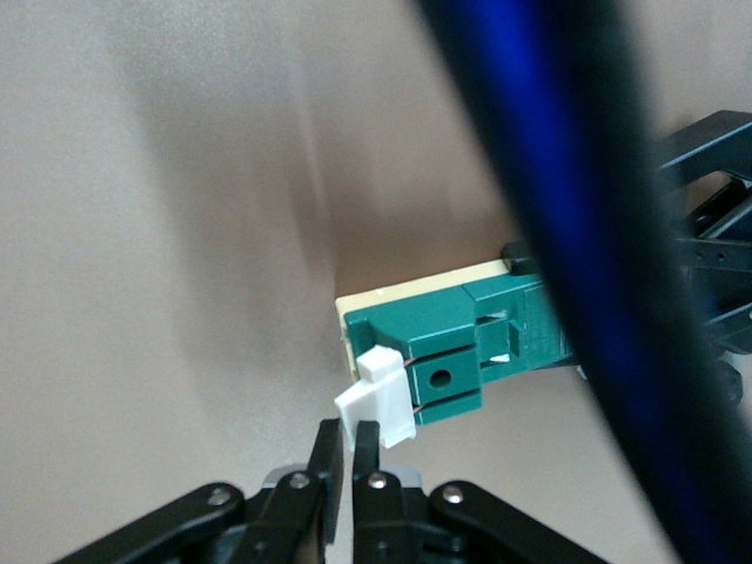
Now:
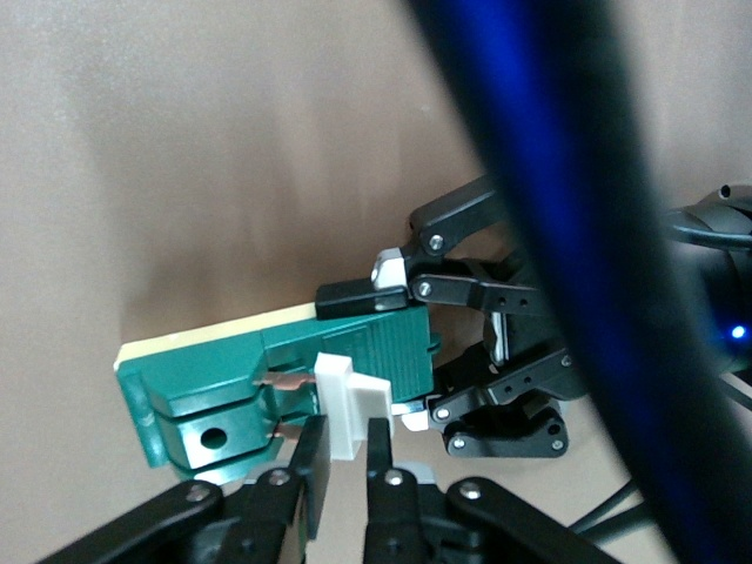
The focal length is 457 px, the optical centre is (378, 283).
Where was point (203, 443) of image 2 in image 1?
[432, 383]
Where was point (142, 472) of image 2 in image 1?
hidden
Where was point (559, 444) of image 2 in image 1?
[733, 396]
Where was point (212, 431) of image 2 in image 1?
[439, 373]
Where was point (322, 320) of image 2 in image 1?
[516, 275]
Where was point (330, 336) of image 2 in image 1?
[529, 290]
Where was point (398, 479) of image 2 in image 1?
on the gripper
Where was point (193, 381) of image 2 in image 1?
[421, 328]
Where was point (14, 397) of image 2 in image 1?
[247, 344]
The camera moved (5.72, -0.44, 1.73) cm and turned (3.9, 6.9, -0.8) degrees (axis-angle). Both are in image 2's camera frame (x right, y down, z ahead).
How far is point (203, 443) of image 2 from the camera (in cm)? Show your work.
Same point in image 1: (432, 383)
Lens distortion: small
Without the rotation = (432, 383) rotated by (-3.9, -6.9, 0.8) degrees = (376, 416)
Parallax in x = 376 - 203 = 173 px
Pixels from centre = 376 - 378 = -2 px
Depth = (focal length × move right - pixels from centre × move ahead) / parallax = (457 × 5.72 - (-2) × 1.73) / 173 = (2614.04 - (-3.46)) / 173 = 2617.5 / 173 = 15.1 cm
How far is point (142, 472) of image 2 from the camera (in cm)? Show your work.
Same point in image 1: hidden, so can't triangulate
Estimated depth ≈ 19.7 cm
